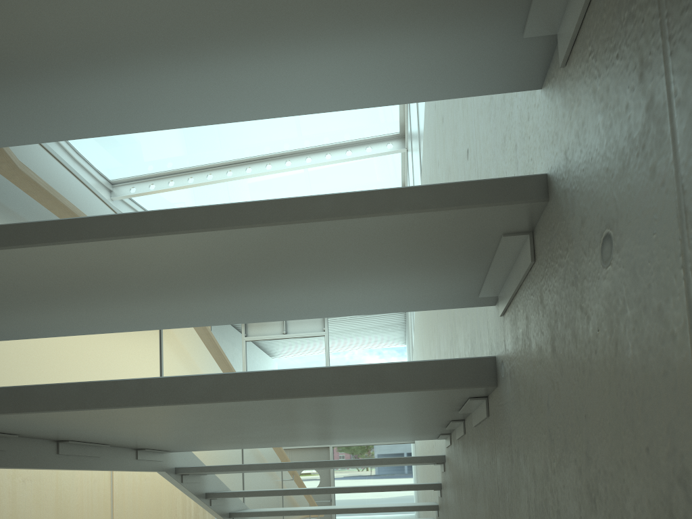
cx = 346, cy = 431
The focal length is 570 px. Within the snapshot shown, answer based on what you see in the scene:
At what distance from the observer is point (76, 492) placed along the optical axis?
7812 mm

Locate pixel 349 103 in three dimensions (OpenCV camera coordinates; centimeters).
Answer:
(1, -46, 80)

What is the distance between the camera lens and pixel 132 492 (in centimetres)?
942

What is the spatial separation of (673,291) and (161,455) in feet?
9.53

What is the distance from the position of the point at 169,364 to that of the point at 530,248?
2.76 metres

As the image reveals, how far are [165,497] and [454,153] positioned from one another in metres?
9.77

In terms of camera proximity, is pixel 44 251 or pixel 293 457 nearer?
pixel 44 251

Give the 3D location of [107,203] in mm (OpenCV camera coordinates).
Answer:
(-1108, -1056, 2663)

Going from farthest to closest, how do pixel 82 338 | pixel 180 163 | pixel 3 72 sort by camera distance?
1. pixel 180 163
2. pixel 82 338
3. pixel 3 72

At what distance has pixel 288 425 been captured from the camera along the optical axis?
76.5 inches

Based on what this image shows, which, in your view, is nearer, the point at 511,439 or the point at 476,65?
the point at 476,65

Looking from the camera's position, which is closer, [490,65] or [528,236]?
[490,65]

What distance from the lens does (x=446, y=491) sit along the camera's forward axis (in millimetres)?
3156

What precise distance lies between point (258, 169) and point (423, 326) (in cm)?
494

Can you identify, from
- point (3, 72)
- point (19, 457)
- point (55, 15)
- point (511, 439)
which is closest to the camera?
point (55, 15)

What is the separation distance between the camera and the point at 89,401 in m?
1.37

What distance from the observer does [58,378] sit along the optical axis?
2226 mm

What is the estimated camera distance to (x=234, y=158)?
8.42m

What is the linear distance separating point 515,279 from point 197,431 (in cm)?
134

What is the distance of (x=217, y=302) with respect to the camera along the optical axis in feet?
3.78

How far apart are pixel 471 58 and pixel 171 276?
0.57 meters

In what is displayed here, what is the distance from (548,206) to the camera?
30.8 inches

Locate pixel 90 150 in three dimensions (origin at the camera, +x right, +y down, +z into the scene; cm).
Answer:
(-348, -383, 782)
